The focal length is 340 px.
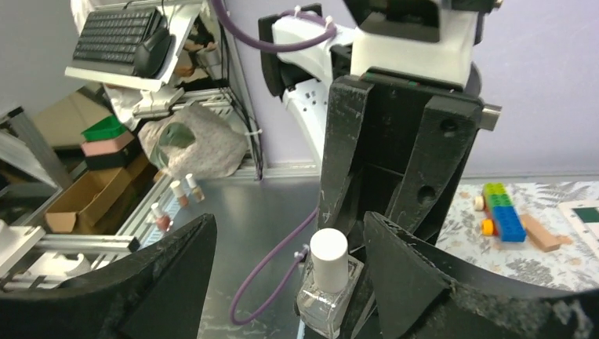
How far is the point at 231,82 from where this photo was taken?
745mm

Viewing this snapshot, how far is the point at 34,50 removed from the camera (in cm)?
190.8

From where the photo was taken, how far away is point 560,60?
629 mm

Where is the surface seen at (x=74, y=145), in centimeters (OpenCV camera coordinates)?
(-183.0, -19.5, 268.9)

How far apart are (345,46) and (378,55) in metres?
0.165

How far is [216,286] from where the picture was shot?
59.3cm

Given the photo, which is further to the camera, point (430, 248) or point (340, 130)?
point (340, 130)

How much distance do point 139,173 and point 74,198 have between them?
0.418 m

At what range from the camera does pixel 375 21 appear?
16.3 centimetres

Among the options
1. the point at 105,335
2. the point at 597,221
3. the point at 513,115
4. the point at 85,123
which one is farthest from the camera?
the point at 85,123

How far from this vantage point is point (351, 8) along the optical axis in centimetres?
15.7

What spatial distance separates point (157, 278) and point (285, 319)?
48.1 centimetres

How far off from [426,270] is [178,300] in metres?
0.068

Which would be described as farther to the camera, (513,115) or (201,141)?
(201,141)

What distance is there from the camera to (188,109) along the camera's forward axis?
78.8 centimetres

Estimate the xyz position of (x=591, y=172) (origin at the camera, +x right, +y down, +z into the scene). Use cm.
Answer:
(58.2, 0.6, 68.3)

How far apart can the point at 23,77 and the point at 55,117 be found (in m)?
0.789

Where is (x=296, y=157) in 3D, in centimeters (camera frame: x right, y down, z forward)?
(-0.7, -3.0, 85.1)

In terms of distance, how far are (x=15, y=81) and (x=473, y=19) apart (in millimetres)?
2368

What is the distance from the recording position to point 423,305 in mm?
79

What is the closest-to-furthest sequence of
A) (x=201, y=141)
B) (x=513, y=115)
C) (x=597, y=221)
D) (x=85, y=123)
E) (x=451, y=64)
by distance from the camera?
(x=451, y=64)
(x=597, y=221)
(x=513, y=115)
(x=201, y=141)
(x=85, y=123)

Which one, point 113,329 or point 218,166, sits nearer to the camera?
point 113,329

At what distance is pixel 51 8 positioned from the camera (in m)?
1.999
